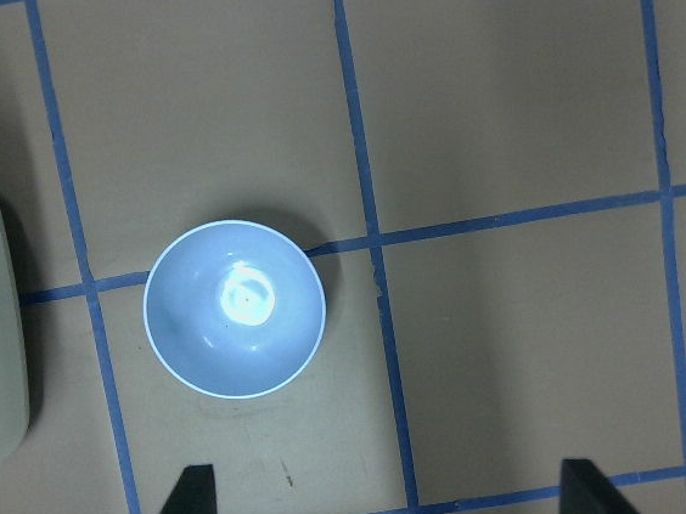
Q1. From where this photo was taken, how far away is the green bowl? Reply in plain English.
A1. I can't spot any green bowl.

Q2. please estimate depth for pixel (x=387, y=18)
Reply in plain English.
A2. Somewhere near 46.3 cm.

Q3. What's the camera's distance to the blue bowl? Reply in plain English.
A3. About 47.5 cm.

